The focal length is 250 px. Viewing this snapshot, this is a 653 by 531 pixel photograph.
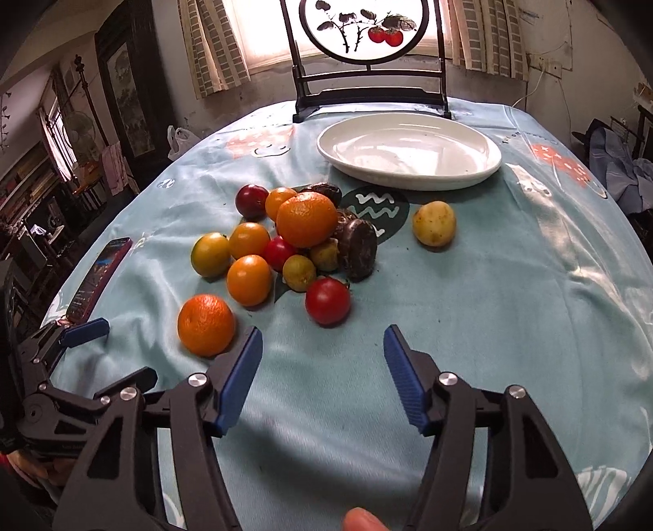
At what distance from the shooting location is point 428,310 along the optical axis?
0.162 meters

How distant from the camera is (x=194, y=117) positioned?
127.5 cm

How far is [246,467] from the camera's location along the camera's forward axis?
10.0cm

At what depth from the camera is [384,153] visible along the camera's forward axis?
0.322 meters

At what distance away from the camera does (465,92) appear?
0.802 meters

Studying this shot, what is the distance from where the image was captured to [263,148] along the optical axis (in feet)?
1.389

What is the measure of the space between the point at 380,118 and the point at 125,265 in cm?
46.7

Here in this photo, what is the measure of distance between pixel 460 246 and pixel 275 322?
165mm

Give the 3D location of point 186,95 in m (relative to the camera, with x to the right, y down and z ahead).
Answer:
(-0.879, -1.099, 1.152)

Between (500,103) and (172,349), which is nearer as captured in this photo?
(172,349)

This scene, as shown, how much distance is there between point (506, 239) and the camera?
188 millimetres

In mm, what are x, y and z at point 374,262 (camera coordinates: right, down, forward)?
(38, -3, 188)

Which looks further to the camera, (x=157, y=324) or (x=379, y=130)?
(x=379, y=130)

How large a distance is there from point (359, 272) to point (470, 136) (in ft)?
1.049

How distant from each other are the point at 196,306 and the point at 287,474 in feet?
0.403

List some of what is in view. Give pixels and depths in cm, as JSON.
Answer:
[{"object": "white oval plate", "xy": [408, 153], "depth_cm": 31.6}, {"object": "dark wooden screen stand", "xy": [369, 94], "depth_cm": 48.3}, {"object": "red tomato", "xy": [327, 301], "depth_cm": 15.8}, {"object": "small yellow fruit", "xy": [434, 224], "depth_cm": 18.4}, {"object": "large orange", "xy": [206, 326], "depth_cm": 15.0}]

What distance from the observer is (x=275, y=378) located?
14.6 centimetres

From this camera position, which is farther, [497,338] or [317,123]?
[317,123]
